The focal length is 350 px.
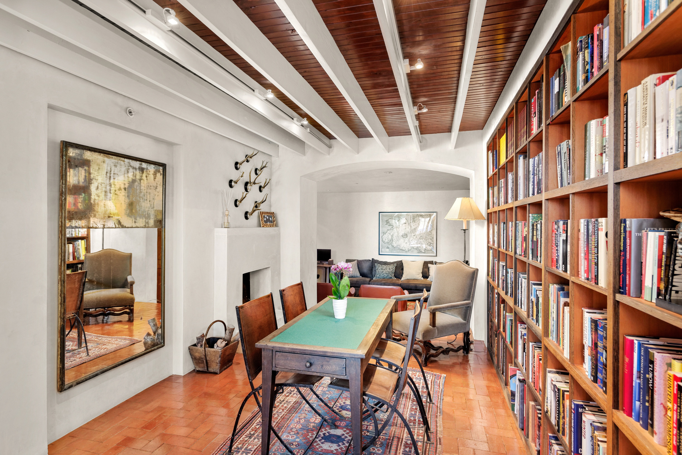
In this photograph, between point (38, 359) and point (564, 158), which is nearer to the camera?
point (564, 158)

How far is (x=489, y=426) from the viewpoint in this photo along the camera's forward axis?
2.61 metres

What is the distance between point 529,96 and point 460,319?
8.04 ft

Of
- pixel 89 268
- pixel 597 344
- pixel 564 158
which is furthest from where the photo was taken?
pixel 89 268

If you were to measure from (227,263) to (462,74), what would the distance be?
299 centimetres

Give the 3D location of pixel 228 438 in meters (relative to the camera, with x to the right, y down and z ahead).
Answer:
(-0.77, 1.45, 2.43)

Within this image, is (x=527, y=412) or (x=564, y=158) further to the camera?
(x=527, y=412)

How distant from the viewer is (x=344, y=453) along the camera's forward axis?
2252mm

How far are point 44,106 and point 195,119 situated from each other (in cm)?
132

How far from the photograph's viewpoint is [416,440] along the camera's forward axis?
244 centimetres

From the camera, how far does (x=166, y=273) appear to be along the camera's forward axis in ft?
11.3

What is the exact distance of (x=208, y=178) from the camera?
12.8 ft

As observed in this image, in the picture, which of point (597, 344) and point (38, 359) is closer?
point (597, 344)

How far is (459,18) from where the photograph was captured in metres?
2.10

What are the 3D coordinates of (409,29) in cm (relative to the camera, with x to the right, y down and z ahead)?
(43, -124, 222)

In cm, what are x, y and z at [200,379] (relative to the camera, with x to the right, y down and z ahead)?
(-135, 147, 343)

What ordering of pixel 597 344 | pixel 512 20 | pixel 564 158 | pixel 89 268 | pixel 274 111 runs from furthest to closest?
pixel 274 111
pixel 89 268
pixel 512 20
pixel 564 158
pixel 597 344

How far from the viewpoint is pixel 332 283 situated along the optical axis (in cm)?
260

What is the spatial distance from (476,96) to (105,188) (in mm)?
3368

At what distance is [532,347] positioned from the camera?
224 centimetres

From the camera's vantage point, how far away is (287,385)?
2.11 meters

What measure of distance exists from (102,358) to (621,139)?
3.45 meters

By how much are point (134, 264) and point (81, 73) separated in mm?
1520
